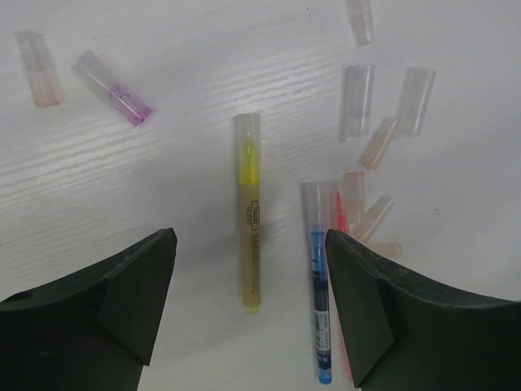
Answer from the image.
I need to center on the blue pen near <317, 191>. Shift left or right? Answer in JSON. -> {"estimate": "right"}
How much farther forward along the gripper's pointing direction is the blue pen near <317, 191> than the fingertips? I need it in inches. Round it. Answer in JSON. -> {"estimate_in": 2}
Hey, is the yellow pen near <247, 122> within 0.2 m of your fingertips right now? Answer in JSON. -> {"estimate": true}
